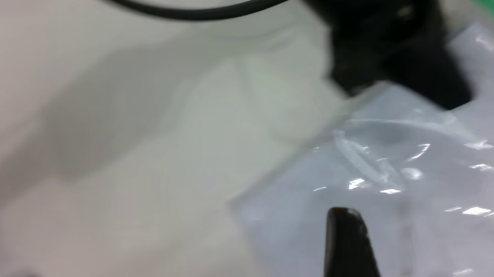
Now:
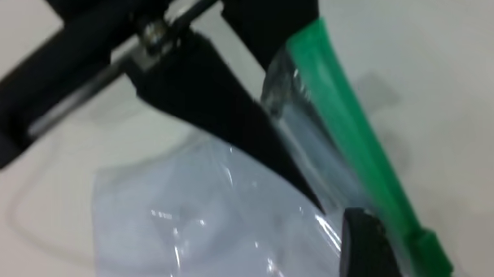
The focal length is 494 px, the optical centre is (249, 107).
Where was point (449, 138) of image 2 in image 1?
out of view
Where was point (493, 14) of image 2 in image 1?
out of view
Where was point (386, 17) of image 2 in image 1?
out of view
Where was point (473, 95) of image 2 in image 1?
out of view
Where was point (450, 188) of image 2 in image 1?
out of view
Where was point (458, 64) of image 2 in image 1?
out of view
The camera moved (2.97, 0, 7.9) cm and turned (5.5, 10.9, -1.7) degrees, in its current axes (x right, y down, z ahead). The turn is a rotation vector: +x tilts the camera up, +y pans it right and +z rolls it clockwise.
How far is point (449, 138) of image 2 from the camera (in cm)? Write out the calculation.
Same point in image 1: out of view, so can't triangulate
Estimated depth: about 26.3 cm
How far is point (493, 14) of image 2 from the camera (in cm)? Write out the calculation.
Same point in image 1: out of view, so can't triangulate
Estimated depth: about 28.9 cm
